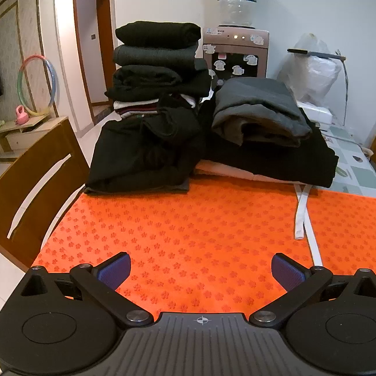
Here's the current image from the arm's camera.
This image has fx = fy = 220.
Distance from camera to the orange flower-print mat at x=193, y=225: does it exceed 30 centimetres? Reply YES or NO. YES.
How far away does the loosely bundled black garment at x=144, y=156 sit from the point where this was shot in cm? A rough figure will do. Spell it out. Forty-three centimetres.
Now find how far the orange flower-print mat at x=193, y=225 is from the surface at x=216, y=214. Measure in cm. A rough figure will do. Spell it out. Five centimetres.
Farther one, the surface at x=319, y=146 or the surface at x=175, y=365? The surface at x=319, y=146.
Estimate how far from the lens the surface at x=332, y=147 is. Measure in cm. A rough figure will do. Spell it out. Sixty-one centimetres.
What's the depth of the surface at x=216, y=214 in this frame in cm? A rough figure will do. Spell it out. Forty-one centimetres.
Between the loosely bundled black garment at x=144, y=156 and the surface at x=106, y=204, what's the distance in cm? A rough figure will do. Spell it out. Thirteen centimetres.
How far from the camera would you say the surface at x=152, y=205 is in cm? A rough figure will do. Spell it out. Forty-four centimetres.
